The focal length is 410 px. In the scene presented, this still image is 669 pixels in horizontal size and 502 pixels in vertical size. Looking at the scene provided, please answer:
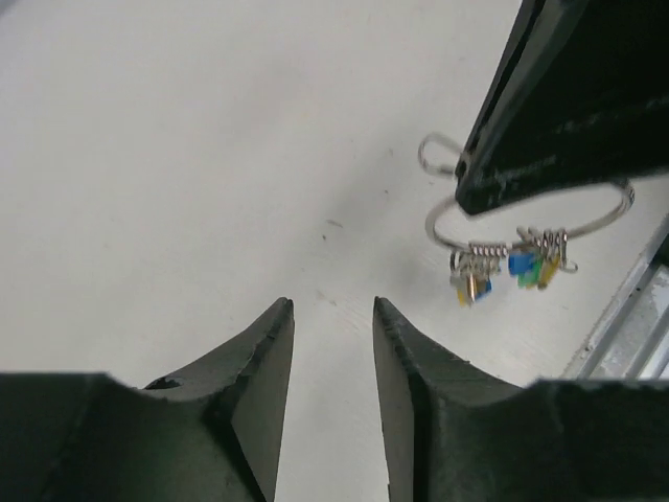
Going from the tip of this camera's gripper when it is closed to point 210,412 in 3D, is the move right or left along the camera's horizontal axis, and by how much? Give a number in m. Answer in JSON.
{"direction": "left", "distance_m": 0.016}

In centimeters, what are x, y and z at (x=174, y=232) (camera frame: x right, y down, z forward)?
(-15.3, -2.1, 39.0)

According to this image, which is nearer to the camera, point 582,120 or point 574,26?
point 574,26

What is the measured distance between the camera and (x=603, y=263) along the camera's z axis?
0.354m

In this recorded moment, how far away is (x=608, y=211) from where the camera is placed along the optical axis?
0.365 meters

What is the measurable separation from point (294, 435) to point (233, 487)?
0.938 feet

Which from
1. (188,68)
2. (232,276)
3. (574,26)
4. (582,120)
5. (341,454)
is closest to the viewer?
(574,26)

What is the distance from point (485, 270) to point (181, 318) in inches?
10.46

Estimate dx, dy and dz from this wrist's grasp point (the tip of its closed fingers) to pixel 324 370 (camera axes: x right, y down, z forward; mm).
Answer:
(-9, 80, 200)

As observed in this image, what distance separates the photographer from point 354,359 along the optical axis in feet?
1.148

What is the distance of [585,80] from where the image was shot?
0.106 m

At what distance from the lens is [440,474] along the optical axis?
0.063 meters

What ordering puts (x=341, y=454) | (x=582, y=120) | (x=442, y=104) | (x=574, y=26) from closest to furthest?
1. (x=574, y=26)
2. (x=582, y=120)
3. (x=341, y=454)
4. (x=442, y=104)

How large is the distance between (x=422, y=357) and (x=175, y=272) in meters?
0.336

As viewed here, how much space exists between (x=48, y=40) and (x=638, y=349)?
0.670 meters

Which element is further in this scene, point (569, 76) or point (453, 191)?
point (453, 191)

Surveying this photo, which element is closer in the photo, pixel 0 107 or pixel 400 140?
pixel 400 140

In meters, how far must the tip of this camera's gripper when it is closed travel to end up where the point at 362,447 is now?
0.231

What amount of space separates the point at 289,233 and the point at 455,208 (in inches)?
6.09

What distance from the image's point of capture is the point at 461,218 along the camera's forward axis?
0.373 meters

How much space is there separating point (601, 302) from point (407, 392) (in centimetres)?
34.2

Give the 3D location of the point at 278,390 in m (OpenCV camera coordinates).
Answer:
(-0.016, 0.037, 0.113)

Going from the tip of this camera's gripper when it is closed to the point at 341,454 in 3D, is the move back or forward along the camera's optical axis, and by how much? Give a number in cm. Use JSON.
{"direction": "forward", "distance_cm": 18.3}

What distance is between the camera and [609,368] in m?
0.337

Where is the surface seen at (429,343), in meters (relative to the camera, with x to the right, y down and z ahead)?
(0.022, 0.021, 0.097)

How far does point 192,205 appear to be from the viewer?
395 mm

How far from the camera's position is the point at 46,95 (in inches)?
17.27
